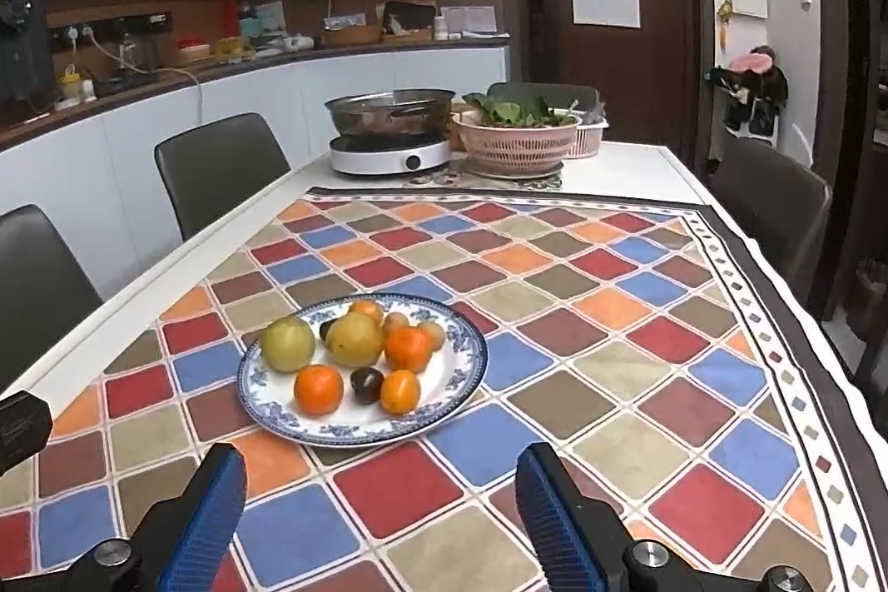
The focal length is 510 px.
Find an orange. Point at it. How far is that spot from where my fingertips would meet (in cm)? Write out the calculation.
Where the fingertips would meet: at (384, 454), depth: about 12.9 cm
Orange: at (319, 387), depth: about 39.0 cm
Forward = object depth - fingertip depth = 39.0 - 12.9 = 26.1 cm
Right of the fingertips: about -4.7 cm
Down from the fingertips: about 2.0 cm
Distance = sqrt(forward^2 + right^2 + down^2) = sqrt(26.1^2 + (-4.7)^2 + 2.0^2) = 26.6 cm
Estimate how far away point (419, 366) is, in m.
0.425
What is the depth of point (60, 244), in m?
0.880
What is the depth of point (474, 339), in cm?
45.3
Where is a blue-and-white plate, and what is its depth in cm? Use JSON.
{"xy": [453, 372], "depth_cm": 42.3}
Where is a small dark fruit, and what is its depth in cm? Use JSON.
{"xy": [365, 384], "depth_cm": 40.1}
